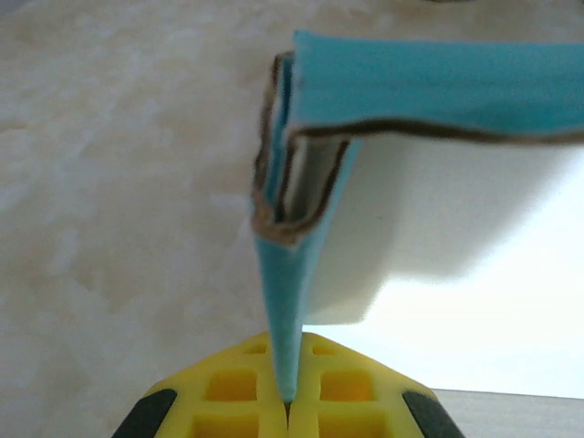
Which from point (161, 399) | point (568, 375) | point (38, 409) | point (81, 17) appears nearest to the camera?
point (161, 399)

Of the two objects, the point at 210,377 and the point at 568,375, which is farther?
the point at 568,375

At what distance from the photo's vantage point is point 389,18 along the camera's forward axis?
0.775 ft

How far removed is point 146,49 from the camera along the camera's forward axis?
0.25m

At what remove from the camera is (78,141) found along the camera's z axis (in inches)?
8.60

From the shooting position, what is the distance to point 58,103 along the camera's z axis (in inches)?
9.20

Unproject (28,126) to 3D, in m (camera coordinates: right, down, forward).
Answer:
(-0.165, -0.061, 0.228)

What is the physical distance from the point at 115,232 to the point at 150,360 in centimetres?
7.0

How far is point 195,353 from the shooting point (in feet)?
0.53

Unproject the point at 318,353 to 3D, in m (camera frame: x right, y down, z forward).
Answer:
(0.007, 0.030, 0.080)

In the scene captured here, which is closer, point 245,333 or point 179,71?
point 245,333

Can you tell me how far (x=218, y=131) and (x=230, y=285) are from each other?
0.09 meters

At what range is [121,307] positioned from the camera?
0.567 feet

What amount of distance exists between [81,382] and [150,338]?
3.5 cm

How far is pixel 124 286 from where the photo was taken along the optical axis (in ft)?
0.58

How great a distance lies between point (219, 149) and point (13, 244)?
0.12 metres

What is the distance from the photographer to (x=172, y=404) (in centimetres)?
5.9
